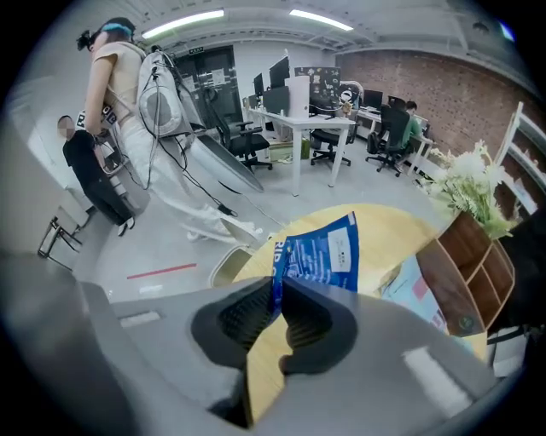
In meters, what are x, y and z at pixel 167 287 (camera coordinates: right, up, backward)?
(-0.882, -0.600, -0.774)

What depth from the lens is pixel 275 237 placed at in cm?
24.0

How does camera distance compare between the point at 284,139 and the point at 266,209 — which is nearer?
the point at 266,209

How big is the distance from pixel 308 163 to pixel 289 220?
115.6 cm

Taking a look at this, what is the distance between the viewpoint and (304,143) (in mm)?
1853

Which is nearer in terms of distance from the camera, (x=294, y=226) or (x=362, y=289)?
(x=362, y=289)

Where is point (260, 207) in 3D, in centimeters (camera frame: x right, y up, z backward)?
(-15.9, 6.5, -130.2)

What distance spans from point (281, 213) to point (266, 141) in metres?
0.886

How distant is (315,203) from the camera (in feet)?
4.286

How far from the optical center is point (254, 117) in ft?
7.359

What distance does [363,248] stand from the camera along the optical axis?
0.207 m

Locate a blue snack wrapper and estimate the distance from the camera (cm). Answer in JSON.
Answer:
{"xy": [322, 255], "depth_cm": 11.2}

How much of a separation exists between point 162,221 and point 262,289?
5.830ft

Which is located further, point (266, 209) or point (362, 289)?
point (266, 209)

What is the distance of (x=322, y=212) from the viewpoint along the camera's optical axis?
27.3 cm

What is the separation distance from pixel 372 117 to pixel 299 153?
255.0 centimetres

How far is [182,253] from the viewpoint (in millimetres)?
982

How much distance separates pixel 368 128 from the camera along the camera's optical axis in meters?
2.583
